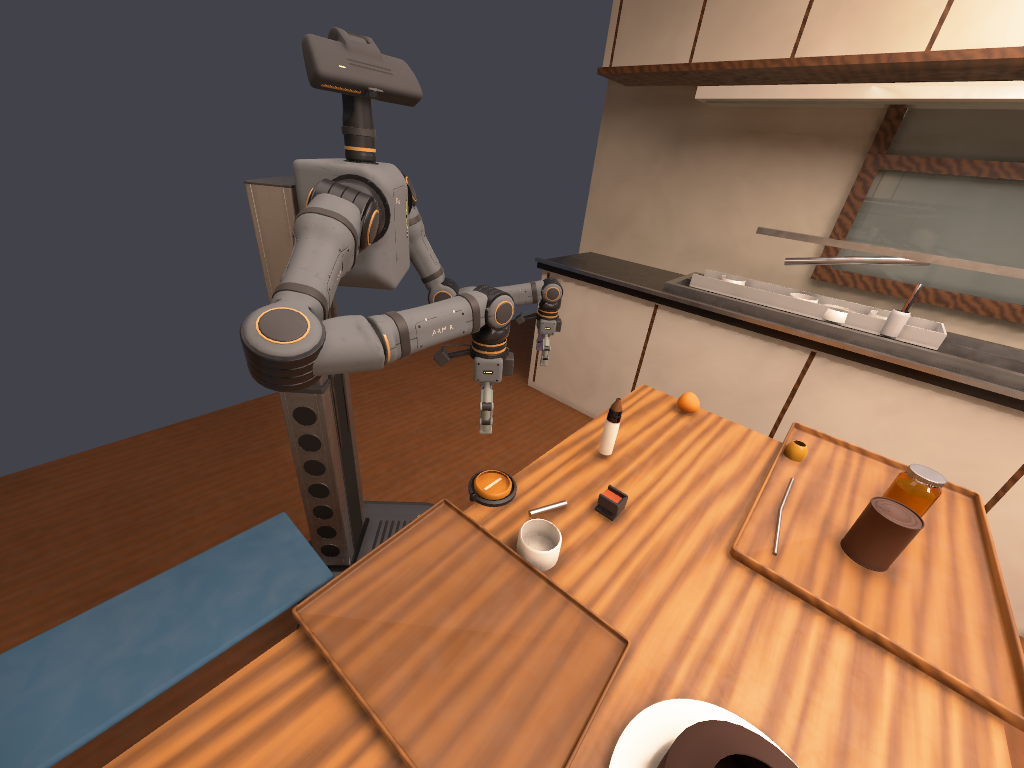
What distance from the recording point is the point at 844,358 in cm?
168.1

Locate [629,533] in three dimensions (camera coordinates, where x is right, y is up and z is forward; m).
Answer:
(0.276, -0.351, 0.941)

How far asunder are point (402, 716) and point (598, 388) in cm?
219.6

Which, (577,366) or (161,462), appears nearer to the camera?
(161,462)

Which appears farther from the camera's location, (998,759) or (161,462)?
(161,462)

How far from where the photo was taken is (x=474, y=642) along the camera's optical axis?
0.688 m

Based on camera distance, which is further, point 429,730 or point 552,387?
point 552,387

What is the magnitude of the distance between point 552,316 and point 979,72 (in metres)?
1.954

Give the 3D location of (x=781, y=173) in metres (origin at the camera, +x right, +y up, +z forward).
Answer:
(1.496, 1.169, 2.226)

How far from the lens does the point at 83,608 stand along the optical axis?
1.376m

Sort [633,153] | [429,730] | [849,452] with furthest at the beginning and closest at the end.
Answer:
1. [633,153]
2. [849,452]
3. [429,730]

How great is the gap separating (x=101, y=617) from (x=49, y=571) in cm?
135.1

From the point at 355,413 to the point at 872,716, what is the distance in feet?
8.053

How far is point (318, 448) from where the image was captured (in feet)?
3.534

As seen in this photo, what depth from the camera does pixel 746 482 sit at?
1.142 metres

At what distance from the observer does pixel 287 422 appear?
1.031m

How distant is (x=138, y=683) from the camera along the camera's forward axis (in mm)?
584

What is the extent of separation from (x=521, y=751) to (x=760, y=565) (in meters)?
0.614

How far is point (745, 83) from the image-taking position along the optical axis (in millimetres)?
2091

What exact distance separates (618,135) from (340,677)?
3.173 m

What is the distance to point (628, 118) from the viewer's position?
8.723 feet

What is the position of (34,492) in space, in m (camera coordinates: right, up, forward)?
(-2.108, -0.479, 1.770)

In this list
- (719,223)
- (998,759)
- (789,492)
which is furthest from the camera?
(719,223)
